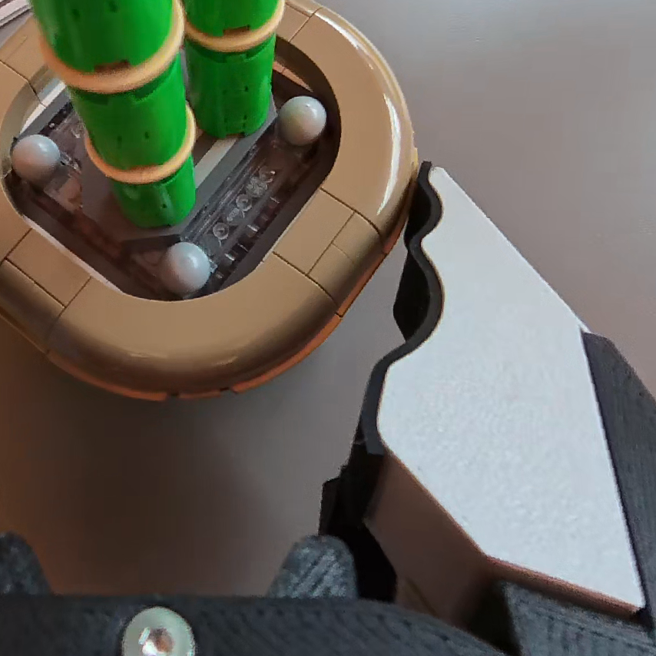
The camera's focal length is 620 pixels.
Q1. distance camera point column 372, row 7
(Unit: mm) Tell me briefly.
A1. Point column 372, row 7 lies at roughly 192 mm from the camera.

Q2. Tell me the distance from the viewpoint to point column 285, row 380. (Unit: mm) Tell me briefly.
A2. The range from the camera to point column 285, row 380 is 166 mm.

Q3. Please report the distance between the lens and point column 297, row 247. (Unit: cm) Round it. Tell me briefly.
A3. Seen from the camera, point column 297, row 247 lies at a depth of 12 cm.

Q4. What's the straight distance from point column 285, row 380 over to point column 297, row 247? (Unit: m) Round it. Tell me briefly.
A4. Point column 297, row 247 lies at a distance from point column 285, row 380 of about 0.06 m.

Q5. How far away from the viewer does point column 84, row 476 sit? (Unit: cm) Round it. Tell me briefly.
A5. The z-distance from the camera to point column 84, row 476 is 15 cm.

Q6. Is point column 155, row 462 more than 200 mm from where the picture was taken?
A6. no

